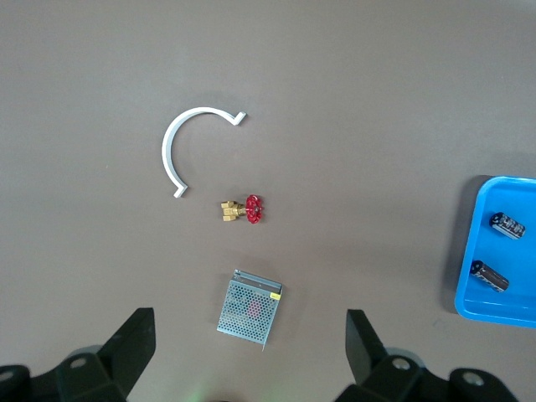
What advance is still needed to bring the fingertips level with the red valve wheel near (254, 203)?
0.415 meters
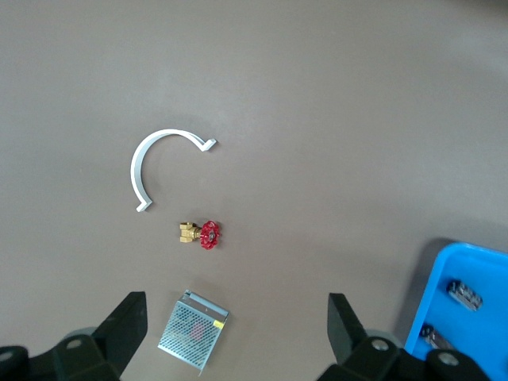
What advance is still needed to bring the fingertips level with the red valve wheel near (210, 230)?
0.384 meters
